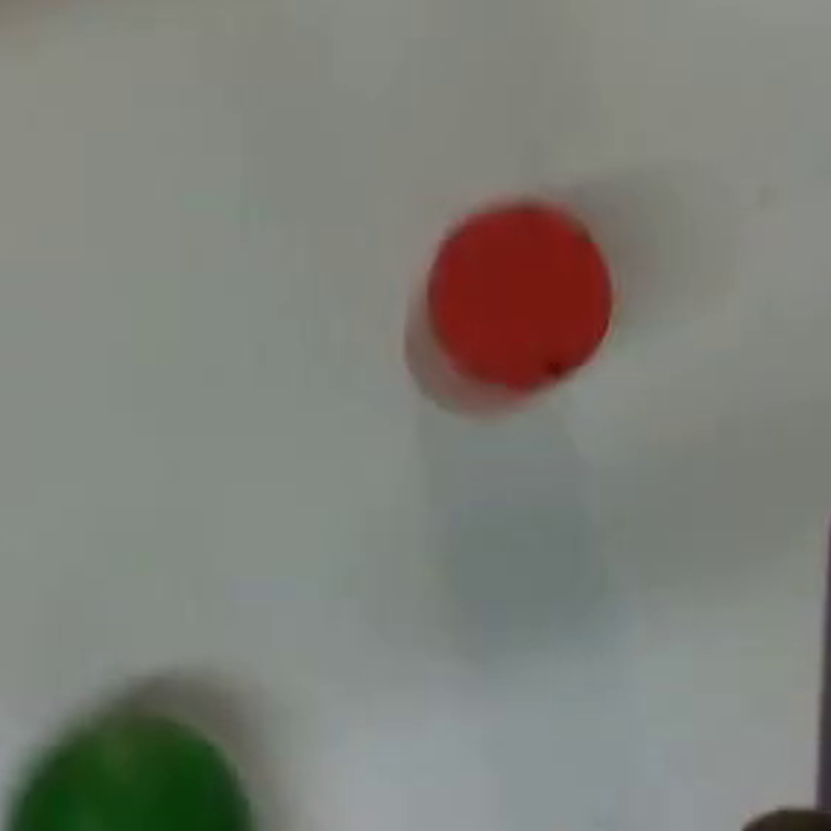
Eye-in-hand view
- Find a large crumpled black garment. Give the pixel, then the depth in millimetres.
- I can't see the large crumpled black garment here.
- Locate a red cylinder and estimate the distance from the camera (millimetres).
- (516, 294), 278mm
